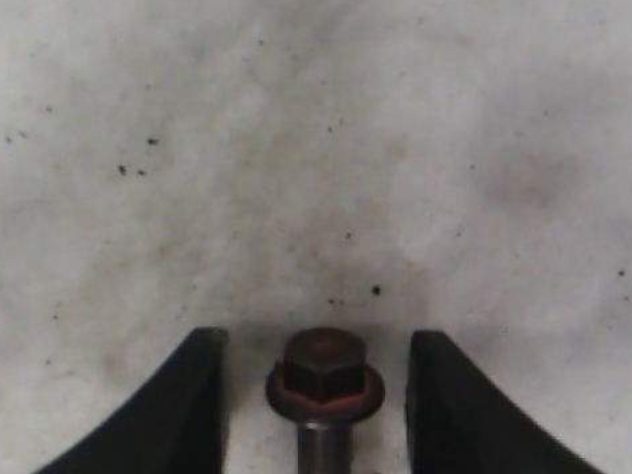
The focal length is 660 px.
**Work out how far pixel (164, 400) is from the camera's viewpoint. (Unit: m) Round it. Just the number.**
0.09

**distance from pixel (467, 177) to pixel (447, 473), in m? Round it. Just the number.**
0.05

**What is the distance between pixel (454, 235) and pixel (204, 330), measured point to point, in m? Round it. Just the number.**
0.05

